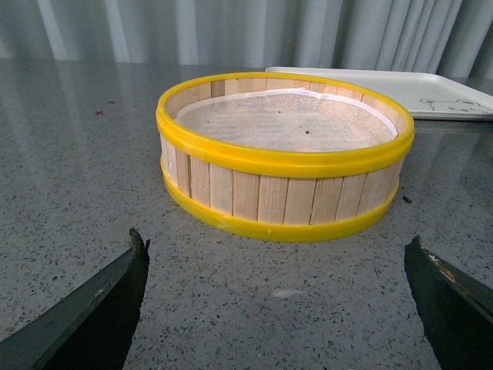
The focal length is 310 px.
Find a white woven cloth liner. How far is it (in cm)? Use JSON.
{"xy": [291, 119], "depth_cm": 33.9}
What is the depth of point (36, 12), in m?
0.66
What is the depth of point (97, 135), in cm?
35.0
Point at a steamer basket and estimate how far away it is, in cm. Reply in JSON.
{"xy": [267, 194], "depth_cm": 19.3}
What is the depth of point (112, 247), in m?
0.20
